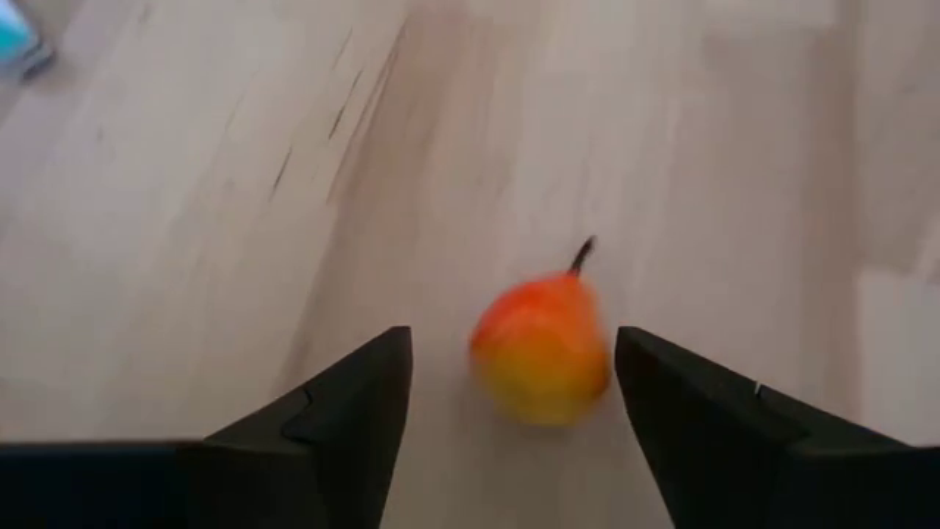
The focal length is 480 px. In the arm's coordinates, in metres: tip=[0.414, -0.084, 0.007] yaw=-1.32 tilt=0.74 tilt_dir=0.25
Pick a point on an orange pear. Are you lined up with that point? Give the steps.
Orange pear: pixel (542, 350)
Going straight down, the gripper lands at: (517, 351)
Gap right in the picture ~ 0.004 m
Gap up in the picture ~ -0.003 m
Picture right, in the arm's axes = (cos(yaw), sin(yaw)) = (cos(-1.32), sin(-1.32)) = (0.248, -0.969)
Picture up, in the arm's axes = (-sin(yaw), cos(yaw)) = (0.969, 0.248)
Move = gap right * picture right + gap up * picture up = 0.004 * (0.248, -0.969) + (-0.003) * (0.969, 0.248) = (-0.002, -0.005) m
Target = tip + move = (0.414, -0.084) + (-0.002, -0.005) = (0.412, -0.089) m
Length of the move = sqrt((-0.002)**2 + (-0.005)**2) = 0.005 m
Lined up (within 0.02 m)? 0.005 < 0.02, so yes
